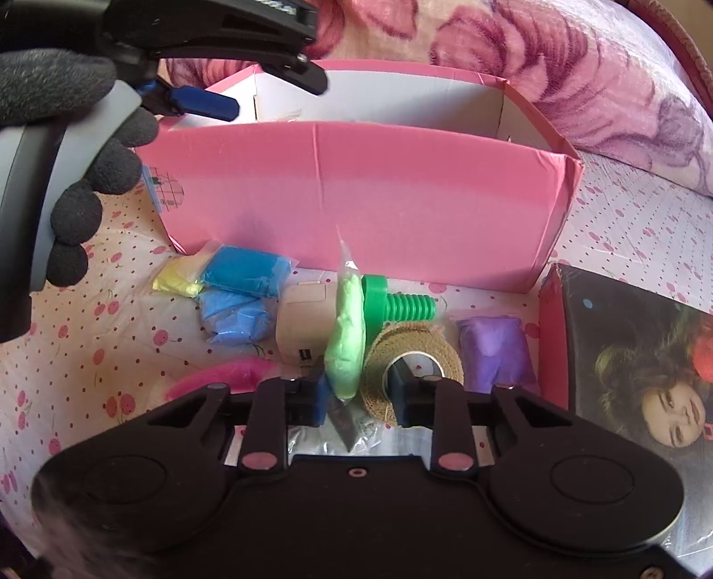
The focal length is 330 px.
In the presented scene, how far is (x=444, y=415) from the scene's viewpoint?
0.242 ft

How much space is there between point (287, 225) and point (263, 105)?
0.216 m

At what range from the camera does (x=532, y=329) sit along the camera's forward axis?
0.192 meters

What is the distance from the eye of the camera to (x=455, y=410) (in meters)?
0.075

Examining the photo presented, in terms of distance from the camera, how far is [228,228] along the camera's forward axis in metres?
0.210

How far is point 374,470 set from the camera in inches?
2.18

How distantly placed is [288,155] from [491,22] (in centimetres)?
38.6

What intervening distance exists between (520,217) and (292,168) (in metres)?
0.129

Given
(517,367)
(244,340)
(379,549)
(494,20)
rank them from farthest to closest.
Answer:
(494,20) > (244,340) > (517,367) > (379,549)

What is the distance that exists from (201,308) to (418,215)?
14.1 centimetres

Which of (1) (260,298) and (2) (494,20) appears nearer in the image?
(1) (260,298)

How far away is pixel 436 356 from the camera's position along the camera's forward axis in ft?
0.421

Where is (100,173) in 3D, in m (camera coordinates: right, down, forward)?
(-0.093, -0.042, 0.088)

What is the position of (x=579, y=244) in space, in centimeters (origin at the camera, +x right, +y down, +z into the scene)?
(19.8, -4.0, 24.8)

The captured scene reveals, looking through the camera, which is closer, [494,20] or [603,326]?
[603,326]

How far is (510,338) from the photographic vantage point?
171mm

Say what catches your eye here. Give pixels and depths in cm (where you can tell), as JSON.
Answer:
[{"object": "yellow bag", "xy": [178, 281], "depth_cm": 19.5}, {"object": "light green clay bag", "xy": [348, 339]}, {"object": "picture book", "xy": [633, 365], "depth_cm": 13.1}, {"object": "green plastic bolt", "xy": [392, 303], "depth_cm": 18.2}, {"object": "purple bag", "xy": [495, 348], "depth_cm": 16.6}, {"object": "beige block", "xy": [303, 330], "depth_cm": 16.6}]

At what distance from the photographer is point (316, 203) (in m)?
0.185
